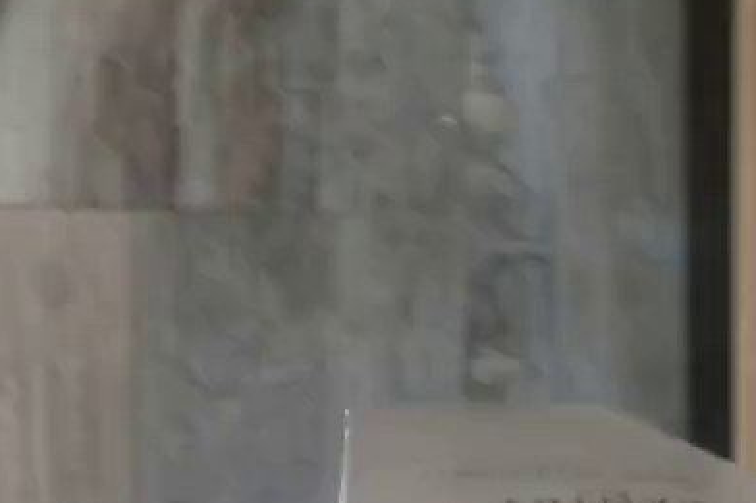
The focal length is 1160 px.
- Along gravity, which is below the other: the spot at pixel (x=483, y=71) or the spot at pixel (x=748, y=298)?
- the spot at pixel (x=483, y=71)
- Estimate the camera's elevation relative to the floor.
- roughly 19.6in
